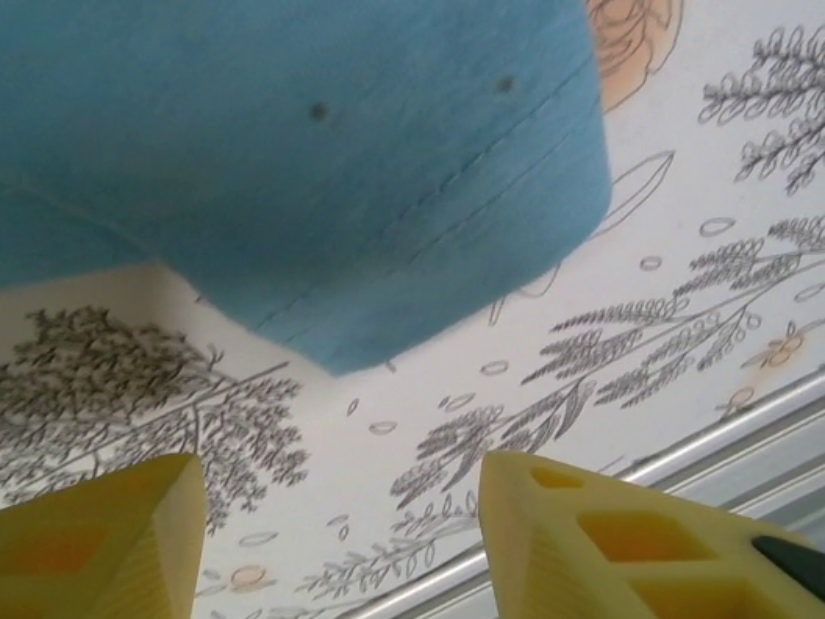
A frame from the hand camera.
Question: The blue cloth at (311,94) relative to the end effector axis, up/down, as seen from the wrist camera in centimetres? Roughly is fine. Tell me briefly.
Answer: 6 cm up in the tool frame.

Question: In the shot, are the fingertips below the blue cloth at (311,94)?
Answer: Yes.

